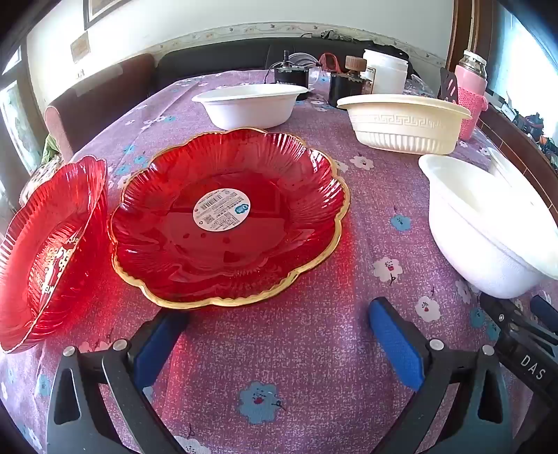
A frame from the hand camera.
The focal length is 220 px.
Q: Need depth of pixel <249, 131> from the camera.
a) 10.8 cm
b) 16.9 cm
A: b
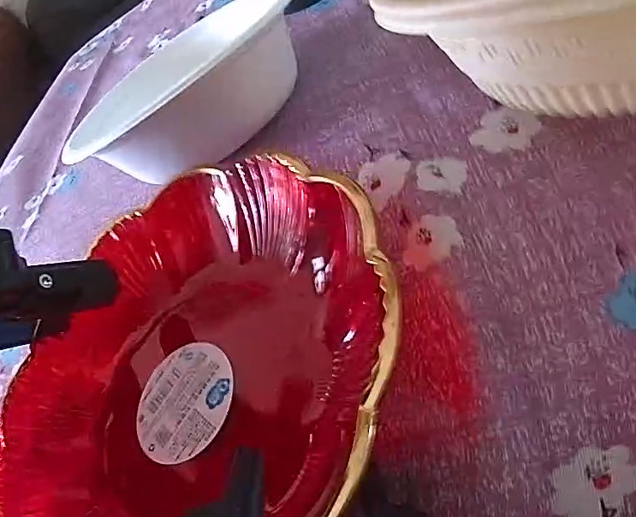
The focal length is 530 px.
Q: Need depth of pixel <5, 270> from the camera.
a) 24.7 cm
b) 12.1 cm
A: b
